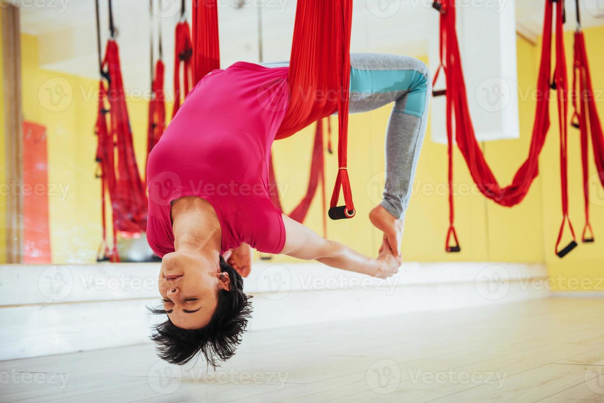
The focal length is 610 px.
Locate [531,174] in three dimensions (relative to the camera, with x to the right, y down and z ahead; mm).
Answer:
(1179, -136, 3109)

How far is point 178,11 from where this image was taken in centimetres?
460

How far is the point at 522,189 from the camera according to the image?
3.04 metres

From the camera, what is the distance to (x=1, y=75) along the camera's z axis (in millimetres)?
2998

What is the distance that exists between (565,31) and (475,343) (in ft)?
15.7

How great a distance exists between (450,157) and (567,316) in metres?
1.69

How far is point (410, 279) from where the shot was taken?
423 centimetres

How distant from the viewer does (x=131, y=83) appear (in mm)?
4391

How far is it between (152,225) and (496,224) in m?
5.21

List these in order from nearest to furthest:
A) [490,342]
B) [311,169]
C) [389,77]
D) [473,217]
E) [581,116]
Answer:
[389,77] → [490,342] → [581,116] → [311,169] → [473,217]

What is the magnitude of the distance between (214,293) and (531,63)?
593 cm

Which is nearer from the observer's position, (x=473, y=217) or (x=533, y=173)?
(x=533, y=173)

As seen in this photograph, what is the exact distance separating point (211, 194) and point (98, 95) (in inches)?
97.5

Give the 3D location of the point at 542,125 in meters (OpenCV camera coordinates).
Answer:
(1.24, -0.40, 3.14)

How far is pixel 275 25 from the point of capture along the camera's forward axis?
16.6 feet

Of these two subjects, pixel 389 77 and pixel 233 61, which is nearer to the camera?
pixel 389 77

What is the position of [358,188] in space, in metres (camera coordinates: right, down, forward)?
(0.47, -0.10, 5.02)

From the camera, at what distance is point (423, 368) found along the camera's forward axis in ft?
5.78

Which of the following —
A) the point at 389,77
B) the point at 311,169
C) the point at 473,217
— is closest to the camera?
the point at 389,77

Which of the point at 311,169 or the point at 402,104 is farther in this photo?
the point at 311,169

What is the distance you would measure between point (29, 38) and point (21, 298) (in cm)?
161

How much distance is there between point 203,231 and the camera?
4.68ft

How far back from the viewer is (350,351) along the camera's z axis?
221cm
